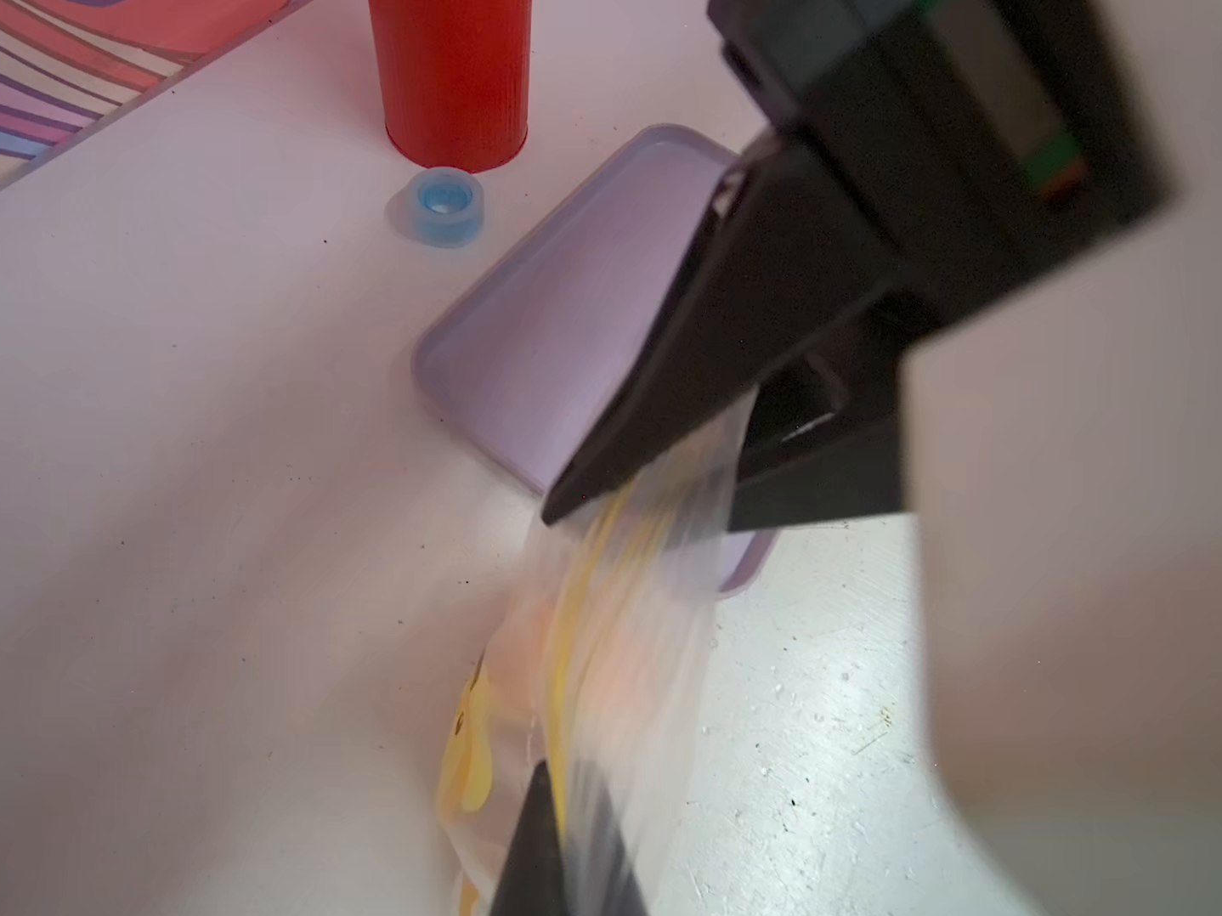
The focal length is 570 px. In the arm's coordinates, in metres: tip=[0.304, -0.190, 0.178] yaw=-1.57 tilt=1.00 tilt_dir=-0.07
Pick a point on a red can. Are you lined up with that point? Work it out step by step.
Red can: at (448, 20)
Where the gripper would land if lowered vertically: (517, 814)
Error right in the picture: about -0.060 m
Error up in the picture: about 0.391 m
Picture right, in the arm's axes = (cos(yaw), sin(yaw)) = (cos(-1.57), sin(-1.57)) = (0.001, -1.000)
Picture up, in the arm's axes = (-sin(yaw), cos(yaw)) = (1.000, 0.001)
Move = error right * picture right + error up * picture up = -0.060 * (0.001, -1.000) + 0.391 * (1.000, 0.001) = (0.391, 0.060) m
Target = tip + move = (0.304, -0.190) + (0.391, 0.060) = (0.695, -0.130) m
Length of the move = sqrt(0.391^2 + 0.060^2) = 0.396 m
Lined up (within 0.02 m)? 0.396 >= 0.02, so no
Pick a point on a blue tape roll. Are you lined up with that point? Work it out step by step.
Blue tape roll: at (442, 194)
Where the gripper would land if lowered vertically: (517, 814)
Error right in the picture: about -0.064 m
Error up in the picture: about 0.344 m
Picture right, in the arm's axes = (cos(yaw), sin(yaw)) = (cos(-1.57), sin(-1.57)) = (0.001, -1.000)
Picture up, in the arm's axes = (-sin(yaw), cos(yaw)) = (1.000, 0.001)
Move = error right * picture right + error up * picture up = -0.064 * (0.001, -1.000) + 0.344 * (1.000, 0.001) = (0.344, 0.064) m
Target = tip + move = (0.304, -0.190) + (0.344, 0.064) = (0.648, -0.126) m
Length of the move = sqrt(0.344^2 + 0.064^2) = 0.350 m
Lined up (within 0.02 m)? 0.350 >= 0.02, so no
